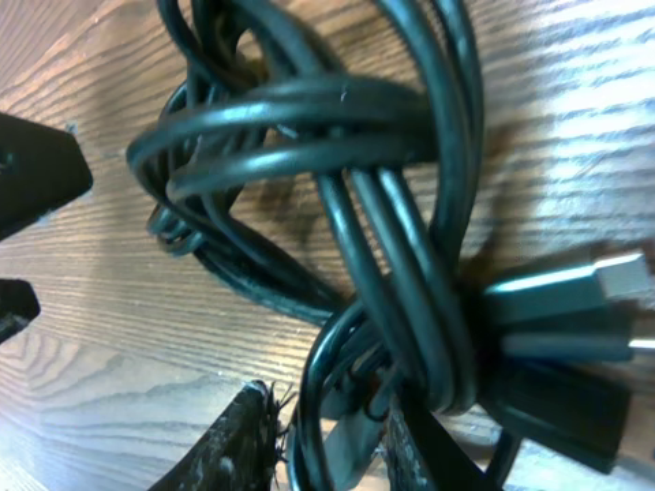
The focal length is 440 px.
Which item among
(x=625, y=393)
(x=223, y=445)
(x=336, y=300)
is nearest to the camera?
(x=223, y=445)

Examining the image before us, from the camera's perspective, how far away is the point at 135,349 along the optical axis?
0.22 m

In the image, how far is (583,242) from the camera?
91 millimetres

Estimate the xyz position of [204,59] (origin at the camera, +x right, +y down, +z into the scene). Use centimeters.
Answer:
(-2.8, -4.2, 10.0)

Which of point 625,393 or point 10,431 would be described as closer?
point 625,393

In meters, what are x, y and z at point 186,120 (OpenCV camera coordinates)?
(-0.023, -0.021, 0.074)

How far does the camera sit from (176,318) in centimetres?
19.2

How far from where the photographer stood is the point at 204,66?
10.1cm

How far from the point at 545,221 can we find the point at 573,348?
0.089 feet

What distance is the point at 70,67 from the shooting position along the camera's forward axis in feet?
0.74

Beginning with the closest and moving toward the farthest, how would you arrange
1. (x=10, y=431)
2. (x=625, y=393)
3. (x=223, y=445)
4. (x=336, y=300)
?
(x=223, y=445) → (x=625, y=393) → (x=336, y=300) → (x=10, y=431)

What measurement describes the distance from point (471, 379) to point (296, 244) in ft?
0.25

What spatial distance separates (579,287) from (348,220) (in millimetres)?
47

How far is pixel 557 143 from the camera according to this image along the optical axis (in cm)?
9.2

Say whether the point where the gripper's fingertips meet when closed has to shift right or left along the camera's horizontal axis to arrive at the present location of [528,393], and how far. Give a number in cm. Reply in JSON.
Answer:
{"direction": "right", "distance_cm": 4.0}

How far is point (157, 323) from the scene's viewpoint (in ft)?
0.66

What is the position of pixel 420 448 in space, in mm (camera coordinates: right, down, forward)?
(14, 31, 67)

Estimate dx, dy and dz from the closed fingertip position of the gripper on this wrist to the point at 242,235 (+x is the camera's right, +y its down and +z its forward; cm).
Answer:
(-2.4, -3.7, 2.3)

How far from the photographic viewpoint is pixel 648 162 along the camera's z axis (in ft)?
0.27

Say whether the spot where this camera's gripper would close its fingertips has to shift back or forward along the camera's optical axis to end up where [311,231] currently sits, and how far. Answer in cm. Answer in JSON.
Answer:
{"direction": "forward", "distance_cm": 4.3}

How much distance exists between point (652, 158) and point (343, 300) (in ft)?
0.26

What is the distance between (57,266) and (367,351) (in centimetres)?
23.8

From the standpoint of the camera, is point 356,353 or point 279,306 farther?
point 279,306

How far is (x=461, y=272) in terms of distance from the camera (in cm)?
10.9

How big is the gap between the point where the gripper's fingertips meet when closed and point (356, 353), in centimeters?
1.2

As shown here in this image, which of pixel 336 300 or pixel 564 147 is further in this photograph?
pixel 336 300
